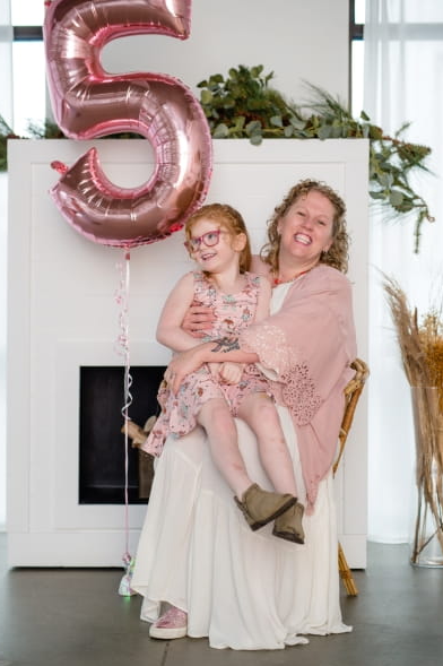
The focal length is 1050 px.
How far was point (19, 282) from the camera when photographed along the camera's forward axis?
396 centimetres

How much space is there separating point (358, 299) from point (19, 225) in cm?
131

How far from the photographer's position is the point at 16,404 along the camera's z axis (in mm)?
3936

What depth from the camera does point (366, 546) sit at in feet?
14.3

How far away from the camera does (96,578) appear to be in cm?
375

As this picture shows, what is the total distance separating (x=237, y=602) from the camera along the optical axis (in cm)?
287

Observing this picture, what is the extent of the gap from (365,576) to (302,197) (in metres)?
1.42

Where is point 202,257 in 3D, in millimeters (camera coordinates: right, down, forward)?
(-59, -238, 3289)

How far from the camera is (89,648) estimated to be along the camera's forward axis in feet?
9.06

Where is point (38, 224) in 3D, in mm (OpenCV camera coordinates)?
(-693, -412, 3974)

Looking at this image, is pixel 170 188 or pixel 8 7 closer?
pixel 170 188

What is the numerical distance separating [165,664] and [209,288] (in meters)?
1.21

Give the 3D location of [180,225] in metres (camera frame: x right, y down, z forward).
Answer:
(-0.14, -0.38, 3.68)

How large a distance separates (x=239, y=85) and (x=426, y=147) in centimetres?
80

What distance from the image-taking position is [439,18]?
15.9 feet

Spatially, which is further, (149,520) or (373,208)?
(373,208)

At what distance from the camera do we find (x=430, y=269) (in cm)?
480

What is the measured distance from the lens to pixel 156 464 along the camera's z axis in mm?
3273

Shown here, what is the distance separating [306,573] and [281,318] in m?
0.75

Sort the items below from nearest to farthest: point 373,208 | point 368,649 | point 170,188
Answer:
1. point 368,649
2. point 170,188
3. point 373,208

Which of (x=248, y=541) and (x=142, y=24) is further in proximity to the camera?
(x=142, y=24)

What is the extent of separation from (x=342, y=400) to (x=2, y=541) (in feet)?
6.73

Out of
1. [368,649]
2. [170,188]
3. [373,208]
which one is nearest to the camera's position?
[368,649]
